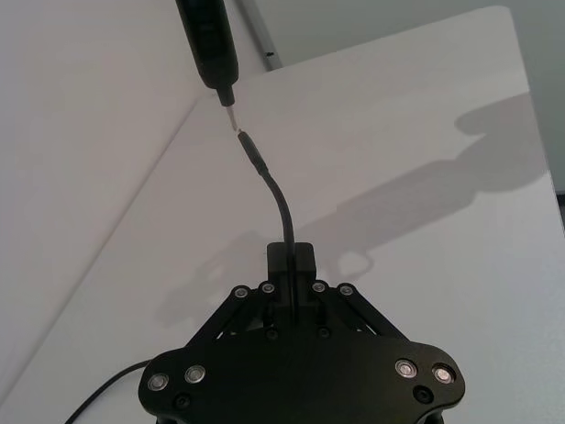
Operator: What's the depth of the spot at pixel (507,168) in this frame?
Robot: ~14.3 in.
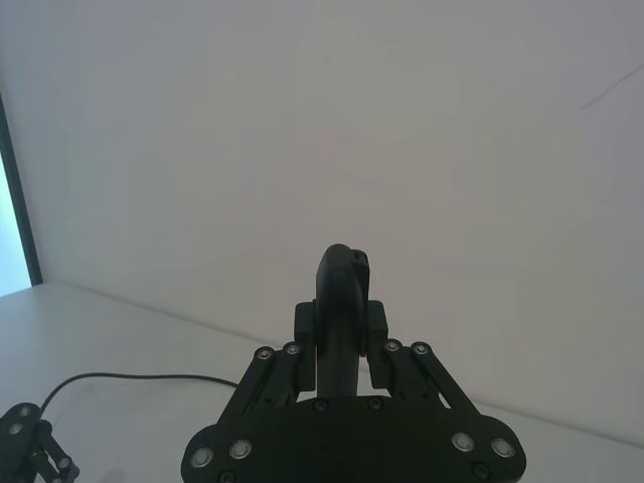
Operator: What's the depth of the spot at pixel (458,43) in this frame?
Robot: ~16.0 in.
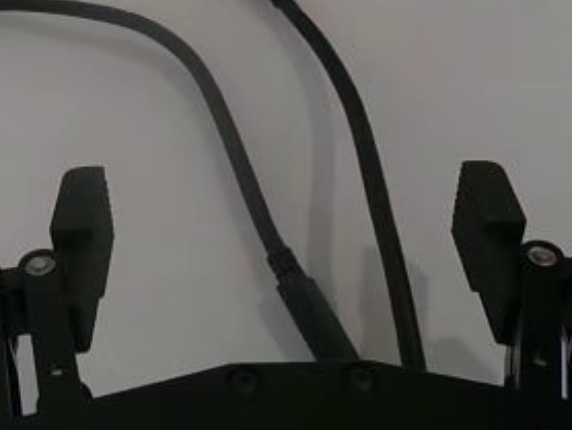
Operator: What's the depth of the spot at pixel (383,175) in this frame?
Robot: ~8.7 in.
